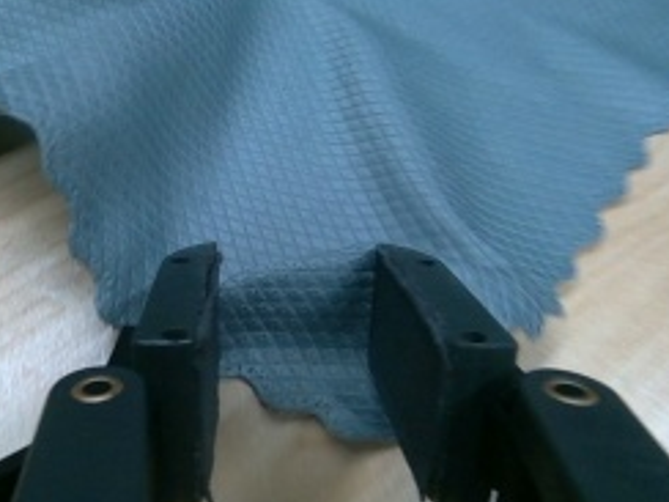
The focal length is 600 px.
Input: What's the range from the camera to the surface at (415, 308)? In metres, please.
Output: ~0.082 meters
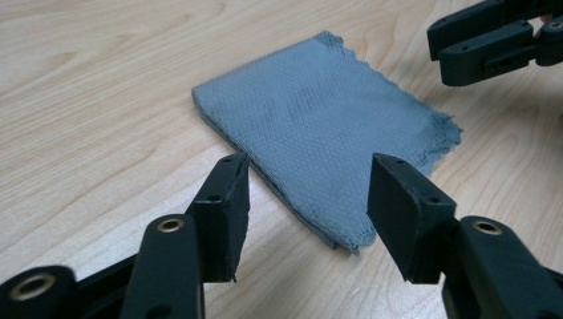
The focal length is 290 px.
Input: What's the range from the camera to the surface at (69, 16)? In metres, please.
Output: ~0.198 meters
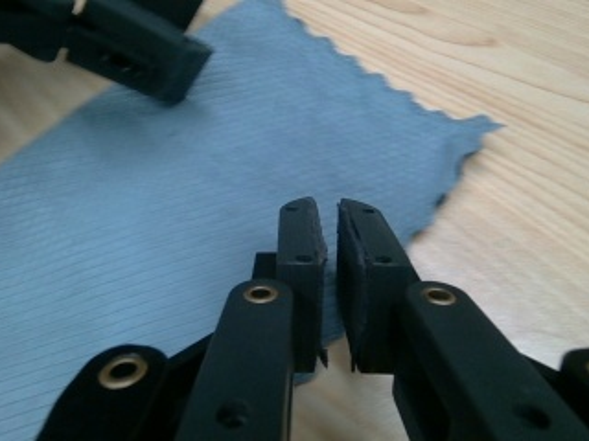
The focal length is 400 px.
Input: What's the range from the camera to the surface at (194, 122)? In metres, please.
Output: ~0.146 meters
